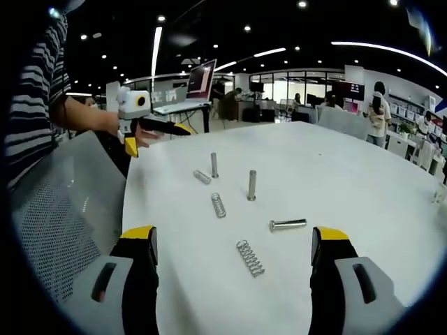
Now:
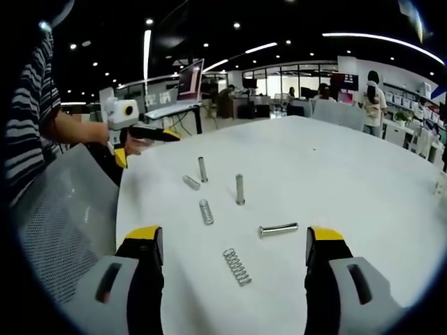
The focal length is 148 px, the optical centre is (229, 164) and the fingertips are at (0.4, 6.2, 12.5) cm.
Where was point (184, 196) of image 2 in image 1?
[194, 190]
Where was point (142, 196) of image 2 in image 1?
[148, 190]
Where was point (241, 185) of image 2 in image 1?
[253, 181]
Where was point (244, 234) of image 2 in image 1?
[255, 229]
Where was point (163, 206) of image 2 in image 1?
[173, 199]
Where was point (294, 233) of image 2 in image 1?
[303, 229]
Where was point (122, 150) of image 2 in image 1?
[133, 139]
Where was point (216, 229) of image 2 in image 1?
[228, 222]
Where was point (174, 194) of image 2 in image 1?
[185, 187]
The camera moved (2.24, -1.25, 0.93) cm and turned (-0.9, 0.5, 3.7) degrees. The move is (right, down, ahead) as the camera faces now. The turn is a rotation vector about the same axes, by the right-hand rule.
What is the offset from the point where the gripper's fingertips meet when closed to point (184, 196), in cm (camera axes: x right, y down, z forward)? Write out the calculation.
In image 1: (194, 190)
Lens distortion: too large to triangulate
Depth ≈ 29.3 cm
Right of the camera ≈ -9.4 cm
Down from the camera ≈ 6.6 cm
From the fingertips = (right, down, depth) − fingertips = (-9.4, 6.6, 29.3) − (0.4, 6.2, 12.5) = (-9.8, 0.4, 16.8) cm
Would the fingertips close on that exact spot? no
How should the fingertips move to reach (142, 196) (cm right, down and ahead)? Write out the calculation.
In image 1: (148, 190)
Lens distortion: too large to triangulate
Depth ≈ 29.6 cm
Right of the camera ≈ -20.3 cm
Down from the camera ≈ 7.4 cm
From the fingertips = (right, down, depth) − fingertips = (-20.3, 7.4, 29.6) − (0.4, 6.2, 12.5) = (-20.7, 1.2, 17.1) cm
Would the fingertips close on that exact spot? no
